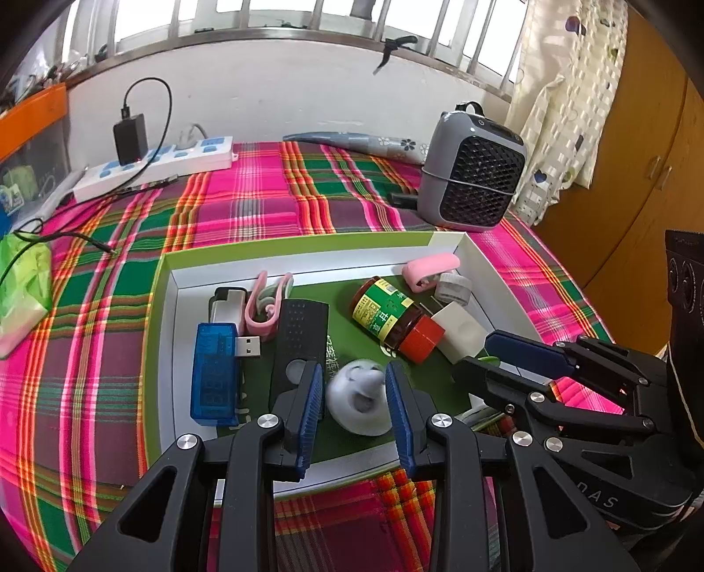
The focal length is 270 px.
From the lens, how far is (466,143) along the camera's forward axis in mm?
204

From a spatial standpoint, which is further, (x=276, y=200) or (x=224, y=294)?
(x=276, y=200)

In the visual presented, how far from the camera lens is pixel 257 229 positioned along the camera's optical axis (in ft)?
0.74

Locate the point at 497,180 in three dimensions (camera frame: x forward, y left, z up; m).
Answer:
(0.234, -0.153, 0.124)

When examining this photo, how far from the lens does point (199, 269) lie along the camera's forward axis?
0.531 ft

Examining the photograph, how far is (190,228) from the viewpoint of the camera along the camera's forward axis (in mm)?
211

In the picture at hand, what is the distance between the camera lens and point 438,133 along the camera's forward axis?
0.703 ft

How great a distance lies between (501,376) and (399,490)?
79mm

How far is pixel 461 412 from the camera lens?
149 millimetres

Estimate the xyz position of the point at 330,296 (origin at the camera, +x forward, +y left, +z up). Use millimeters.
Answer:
(189, 15, 2)

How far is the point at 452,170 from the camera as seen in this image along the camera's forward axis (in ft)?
0.74

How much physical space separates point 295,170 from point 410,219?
16.2 centimetres

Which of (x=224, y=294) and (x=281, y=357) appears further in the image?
(x=224, y=294)

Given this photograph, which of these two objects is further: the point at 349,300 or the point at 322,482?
the point at 349,300

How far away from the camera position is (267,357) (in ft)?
0.49

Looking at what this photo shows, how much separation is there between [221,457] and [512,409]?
114mm

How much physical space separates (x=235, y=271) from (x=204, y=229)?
0.253 feet
